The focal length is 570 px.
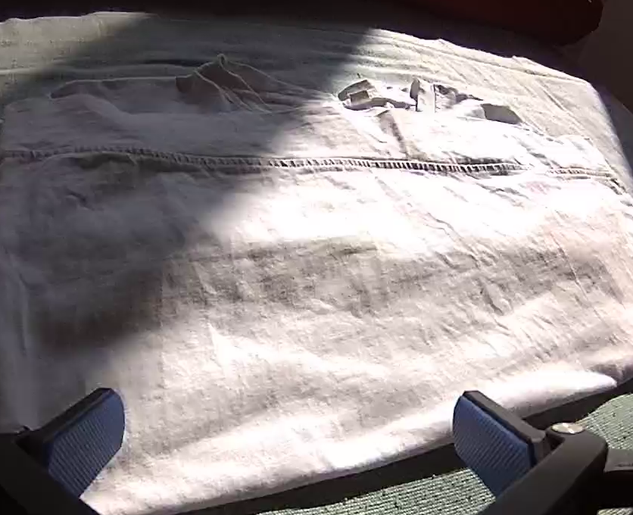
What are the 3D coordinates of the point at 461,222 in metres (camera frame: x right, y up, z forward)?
(0.084, 0.020, 0.322)

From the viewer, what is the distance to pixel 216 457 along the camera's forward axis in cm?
18.3

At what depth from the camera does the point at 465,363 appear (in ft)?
0.822

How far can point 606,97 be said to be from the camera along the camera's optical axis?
71.9 centimetres

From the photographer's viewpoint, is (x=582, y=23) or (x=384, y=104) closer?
(x=384, y=104)

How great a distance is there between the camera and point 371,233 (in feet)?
0.943

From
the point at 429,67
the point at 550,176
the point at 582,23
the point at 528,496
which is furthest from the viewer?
the point at 582,23

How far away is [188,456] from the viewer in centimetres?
18.0

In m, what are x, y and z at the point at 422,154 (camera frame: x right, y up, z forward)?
(0.071, 0.068, 0.367)

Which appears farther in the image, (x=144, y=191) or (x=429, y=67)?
(x=429, y=67)

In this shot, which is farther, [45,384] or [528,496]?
[45,384]

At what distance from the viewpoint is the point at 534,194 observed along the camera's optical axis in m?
0.374

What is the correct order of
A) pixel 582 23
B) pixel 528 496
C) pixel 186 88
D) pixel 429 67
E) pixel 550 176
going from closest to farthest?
pixel 528 496 < pixel 186 88 < pixel 550 176 < pixel 429 67 < pixel 582 23

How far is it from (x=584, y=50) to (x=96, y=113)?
1.959 m

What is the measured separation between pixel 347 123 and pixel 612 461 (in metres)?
0.306

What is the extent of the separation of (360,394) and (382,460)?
0.099ft

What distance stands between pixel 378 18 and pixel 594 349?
0.467 m

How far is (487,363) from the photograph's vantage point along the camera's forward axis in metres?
0.252

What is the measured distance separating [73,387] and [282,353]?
8.3 cm

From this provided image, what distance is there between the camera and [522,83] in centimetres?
61.3

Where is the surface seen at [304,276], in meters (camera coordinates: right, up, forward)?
(-0.006, -0.008, 0.256)

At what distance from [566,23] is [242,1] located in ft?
1.947

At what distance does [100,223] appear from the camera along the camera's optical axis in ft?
0.770
